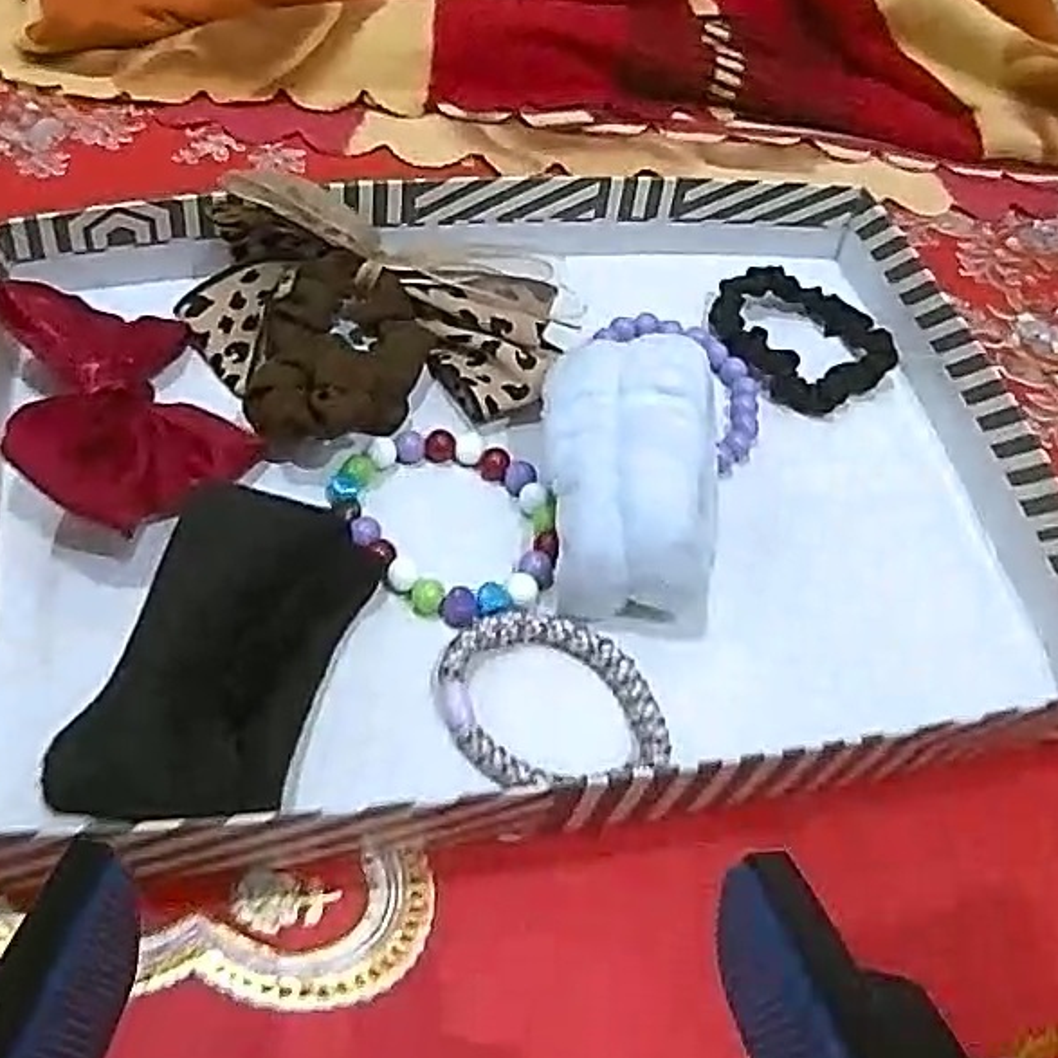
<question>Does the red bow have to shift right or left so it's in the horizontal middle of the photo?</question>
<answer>right</answer>
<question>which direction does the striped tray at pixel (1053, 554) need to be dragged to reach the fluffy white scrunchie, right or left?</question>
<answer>left</answer>
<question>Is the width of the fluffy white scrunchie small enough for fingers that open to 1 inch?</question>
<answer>No.</answer>
